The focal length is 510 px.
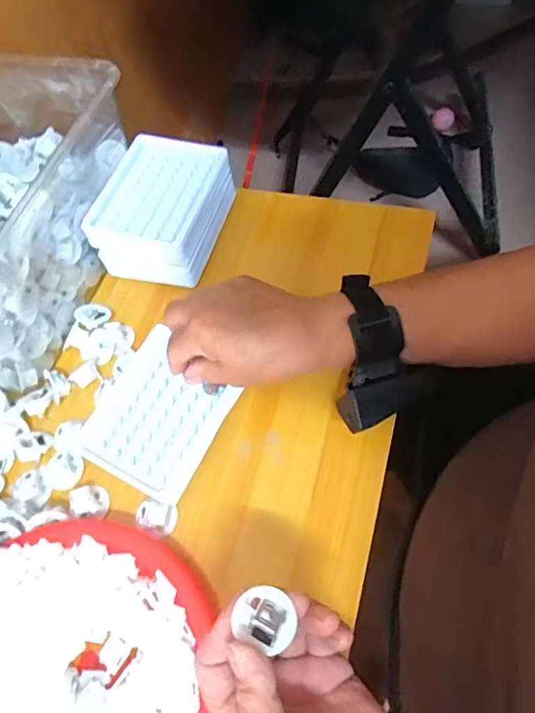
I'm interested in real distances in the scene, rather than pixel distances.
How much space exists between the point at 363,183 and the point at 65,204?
34.04 inches

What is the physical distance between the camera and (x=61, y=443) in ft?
1.442

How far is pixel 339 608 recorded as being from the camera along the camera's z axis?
35.8cm

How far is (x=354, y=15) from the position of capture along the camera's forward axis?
3.718 feet

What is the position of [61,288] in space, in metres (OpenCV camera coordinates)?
(-0.192, -0.063, 0.477)

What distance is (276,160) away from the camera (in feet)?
4.077

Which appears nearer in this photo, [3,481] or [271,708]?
[271,708]

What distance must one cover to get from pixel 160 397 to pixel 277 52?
115.0cm

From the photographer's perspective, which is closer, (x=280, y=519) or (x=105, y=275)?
(x=280, y=519)

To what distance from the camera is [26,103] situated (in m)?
0.519

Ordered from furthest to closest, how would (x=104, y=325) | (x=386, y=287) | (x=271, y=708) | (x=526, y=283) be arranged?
(x=104, y=325) → (x=386, y=287) → (x=526, y=283) → (x=271, y=708)

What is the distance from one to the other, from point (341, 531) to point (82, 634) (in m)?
0.200

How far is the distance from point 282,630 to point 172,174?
415 mm

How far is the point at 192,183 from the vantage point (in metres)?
0.497

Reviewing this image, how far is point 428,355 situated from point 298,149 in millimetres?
1019

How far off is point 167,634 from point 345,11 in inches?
49.65

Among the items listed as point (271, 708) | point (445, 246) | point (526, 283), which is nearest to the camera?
point (271, 708)

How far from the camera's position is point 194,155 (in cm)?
50.8

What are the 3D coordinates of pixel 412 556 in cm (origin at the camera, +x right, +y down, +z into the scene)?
(10.3, 14.3, 36.2)

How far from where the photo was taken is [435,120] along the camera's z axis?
1.223 meters

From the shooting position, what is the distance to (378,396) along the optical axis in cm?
37.1

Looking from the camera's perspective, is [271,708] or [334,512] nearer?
[271,708]

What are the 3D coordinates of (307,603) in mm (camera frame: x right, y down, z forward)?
(21, 132, 275)
